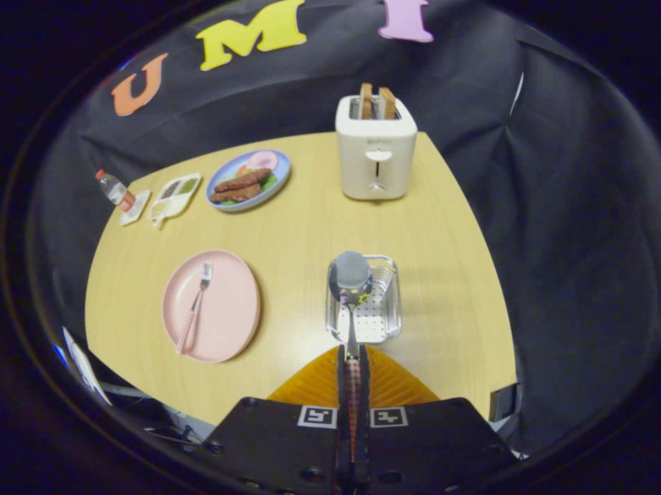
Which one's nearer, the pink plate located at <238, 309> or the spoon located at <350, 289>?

the spoon

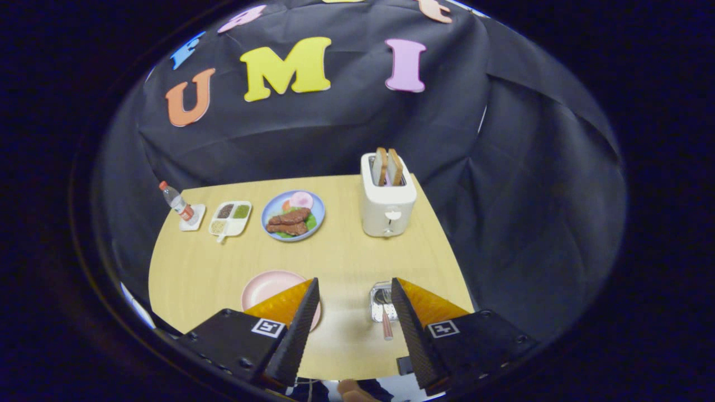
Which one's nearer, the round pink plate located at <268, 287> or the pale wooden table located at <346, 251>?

the round pink plate

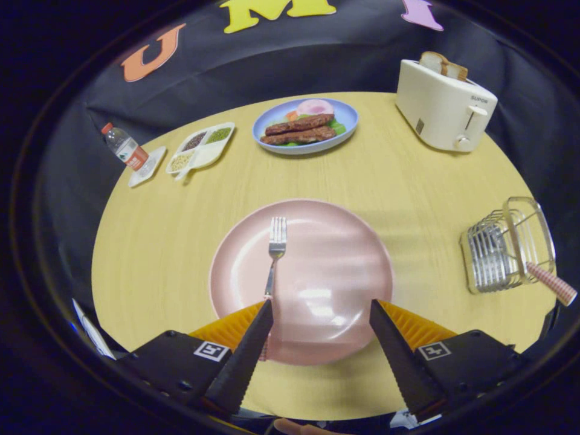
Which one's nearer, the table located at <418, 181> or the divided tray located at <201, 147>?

the table

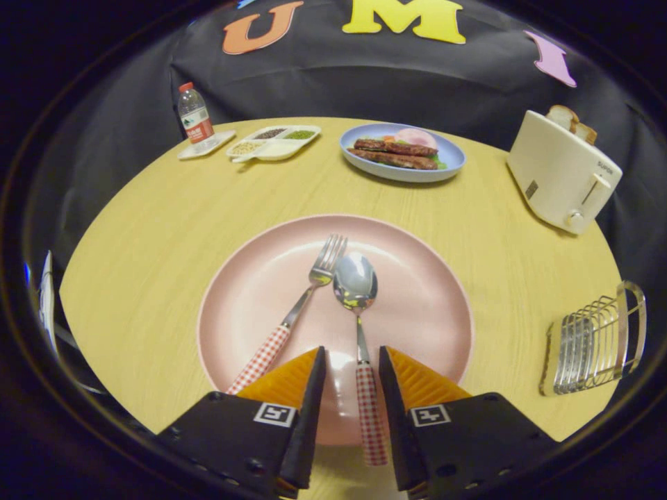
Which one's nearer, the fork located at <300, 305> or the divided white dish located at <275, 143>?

the fork

